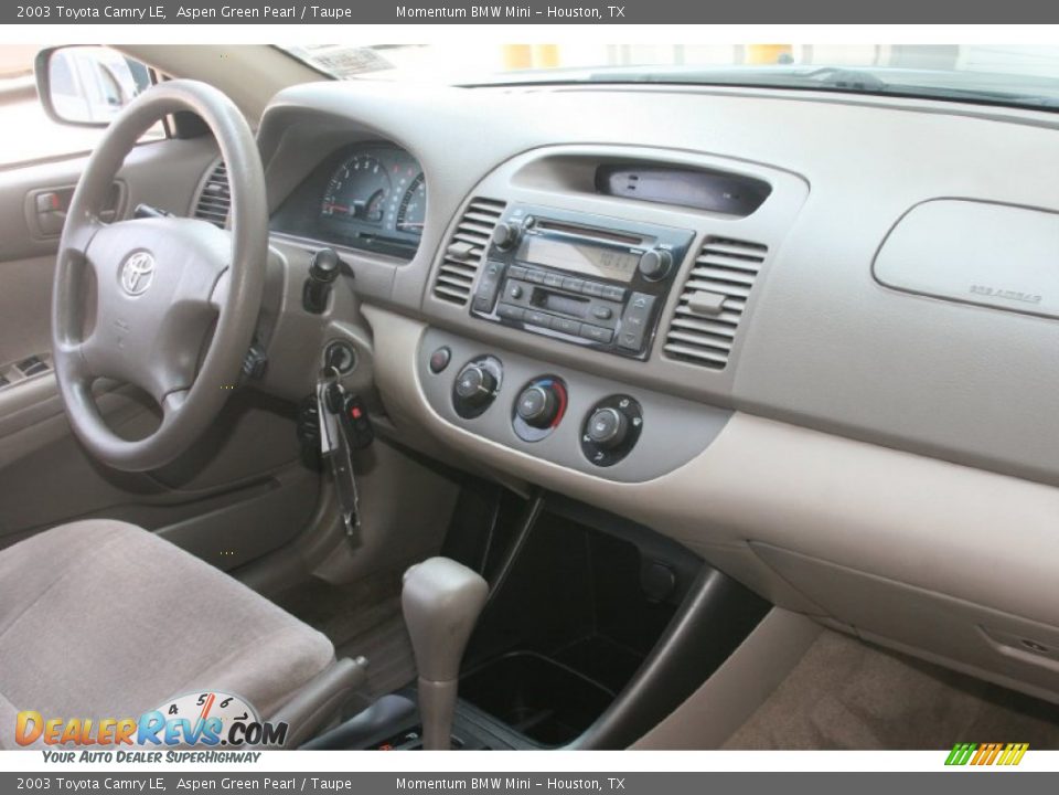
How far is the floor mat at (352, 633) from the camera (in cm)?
215.6
